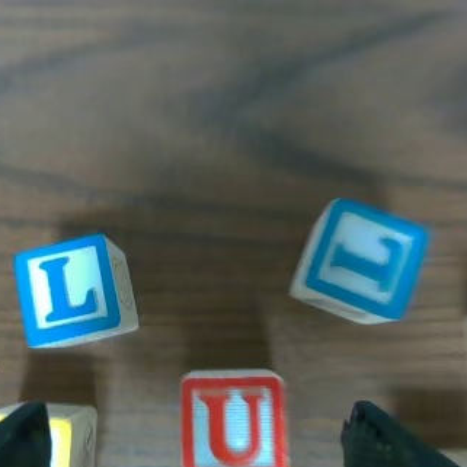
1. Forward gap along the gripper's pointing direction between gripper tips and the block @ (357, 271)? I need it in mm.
54
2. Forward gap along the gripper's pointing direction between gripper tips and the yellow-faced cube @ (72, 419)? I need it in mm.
36
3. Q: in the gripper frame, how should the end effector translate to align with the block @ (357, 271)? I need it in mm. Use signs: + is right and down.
(49, -8)
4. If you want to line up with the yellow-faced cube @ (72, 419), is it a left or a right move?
left
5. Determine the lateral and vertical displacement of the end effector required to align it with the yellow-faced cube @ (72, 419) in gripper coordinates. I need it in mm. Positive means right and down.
(-36, 33)
